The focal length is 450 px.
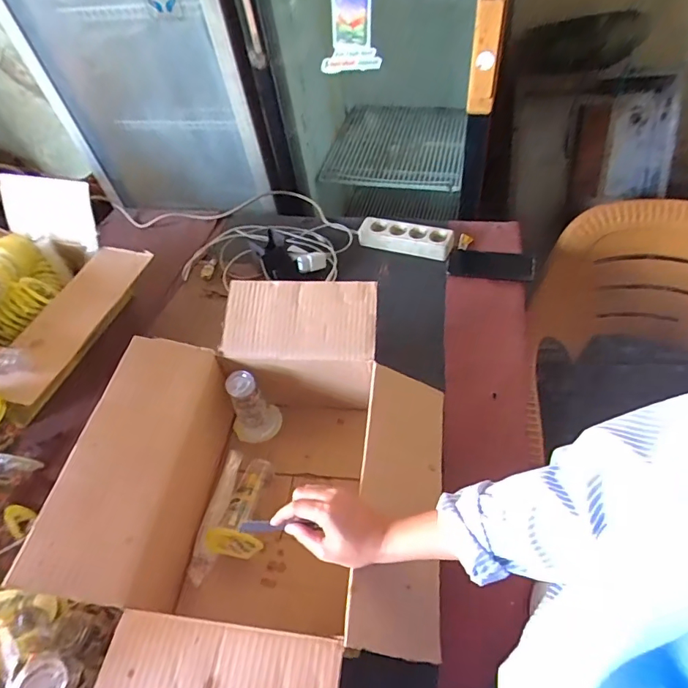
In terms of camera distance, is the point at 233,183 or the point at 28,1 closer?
the point at 28,1

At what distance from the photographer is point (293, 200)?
3.656 feet

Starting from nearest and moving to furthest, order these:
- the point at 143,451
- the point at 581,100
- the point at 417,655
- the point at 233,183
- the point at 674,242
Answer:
the point at 417,655, the point at 143,451, the point at 674,242, the point at 233,183, the point at 581,100

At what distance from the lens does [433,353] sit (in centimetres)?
81.8

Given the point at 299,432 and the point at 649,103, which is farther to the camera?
the point at 649,103

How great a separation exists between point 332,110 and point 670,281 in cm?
92.5

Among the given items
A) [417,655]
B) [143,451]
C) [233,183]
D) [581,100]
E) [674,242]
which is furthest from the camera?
[581,100]

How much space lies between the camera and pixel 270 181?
1.11 metres

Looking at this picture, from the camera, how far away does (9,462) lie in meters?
0.68

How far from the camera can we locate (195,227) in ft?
3.63

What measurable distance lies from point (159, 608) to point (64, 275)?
0.69 meters

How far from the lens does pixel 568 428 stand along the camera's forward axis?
1.04 meters

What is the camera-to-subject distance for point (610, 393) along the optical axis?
105.8 centimetres

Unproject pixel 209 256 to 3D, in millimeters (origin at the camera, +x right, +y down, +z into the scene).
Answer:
(-300, -195, 1000)

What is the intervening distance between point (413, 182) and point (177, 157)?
62.9 centimetres

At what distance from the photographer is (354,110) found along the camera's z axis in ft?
4.71

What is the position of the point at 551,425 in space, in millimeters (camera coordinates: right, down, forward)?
(491, 193, 1060)

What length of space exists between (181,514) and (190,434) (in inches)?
3.95

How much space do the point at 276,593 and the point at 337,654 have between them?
17.7 cm

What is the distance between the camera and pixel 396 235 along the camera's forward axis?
0.95m

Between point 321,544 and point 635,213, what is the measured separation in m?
1.00

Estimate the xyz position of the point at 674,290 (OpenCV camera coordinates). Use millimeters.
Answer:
(767, -123, 1040)

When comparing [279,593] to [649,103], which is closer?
[279,593]
